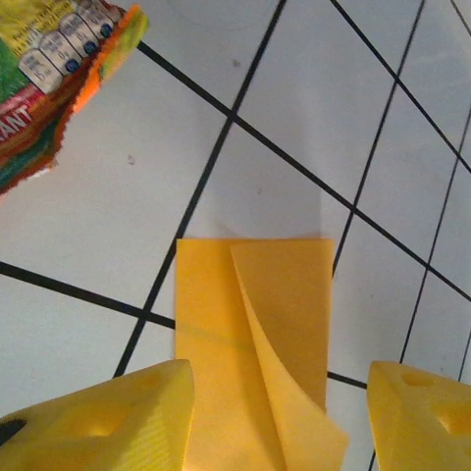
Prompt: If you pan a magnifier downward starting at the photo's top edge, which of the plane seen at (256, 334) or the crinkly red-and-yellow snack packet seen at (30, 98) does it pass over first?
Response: the crinkly red-and-yellow snack packet

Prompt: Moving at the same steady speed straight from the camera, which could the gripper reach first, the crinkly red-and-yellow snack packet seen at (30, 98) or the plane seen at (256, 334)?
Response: the crinkly red-and-yellow snack packet

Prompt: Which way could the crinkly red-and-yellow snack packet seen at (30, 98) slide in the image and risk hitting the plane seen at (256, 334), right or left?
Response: right

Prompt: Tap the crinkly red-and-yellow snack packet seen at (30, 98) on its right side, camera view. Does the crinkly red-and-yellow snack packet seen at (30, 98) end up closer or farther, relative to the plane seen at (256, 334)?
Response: farther

